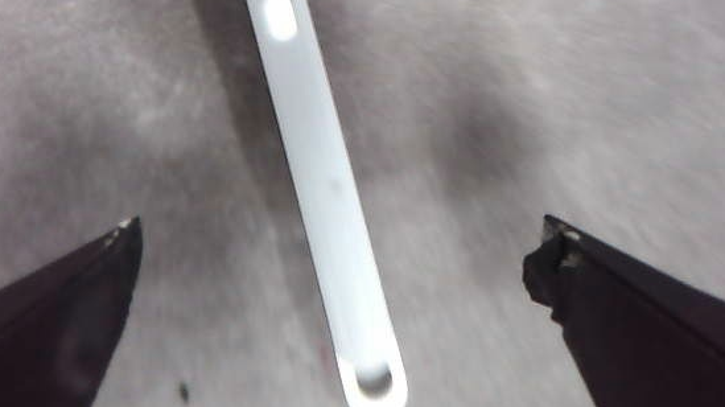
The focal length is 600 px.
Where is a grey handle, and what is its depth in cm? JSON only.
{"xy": [312, 144], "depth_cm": 18.6}
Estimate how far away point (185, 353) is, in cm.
18.1
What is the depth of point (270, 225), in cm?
19.2
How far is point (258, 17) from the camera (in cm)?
19.4
